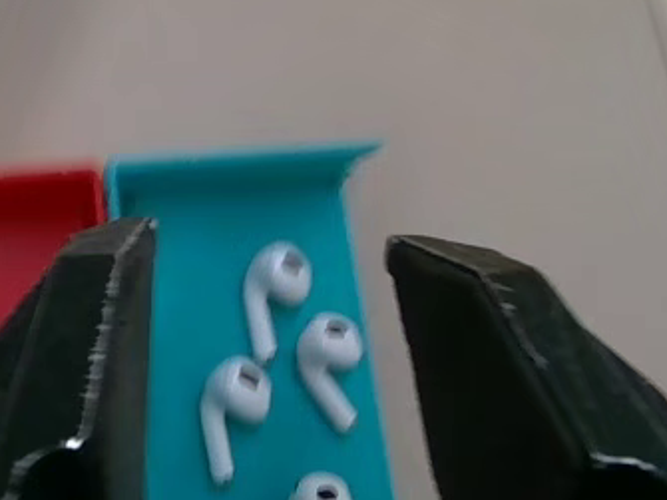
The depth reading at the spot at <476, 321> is 8.0 centimetres.
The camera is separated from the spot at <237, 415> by 20.3 centimetres.
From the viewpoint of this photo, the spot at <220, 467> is 19.8 centimetres away.
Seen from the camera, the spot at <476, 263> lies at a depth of 8.4 centimetres.
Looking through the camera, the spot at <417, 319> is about 9.7 centimetres away.
